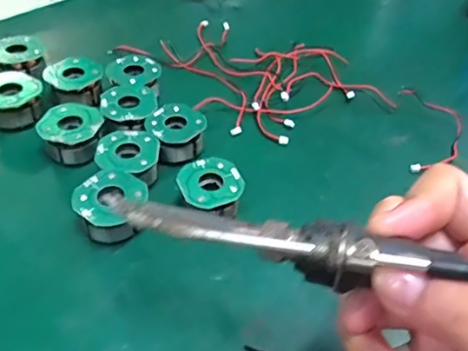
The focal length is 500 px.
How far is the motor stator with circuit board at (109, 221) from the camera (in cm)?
23.7
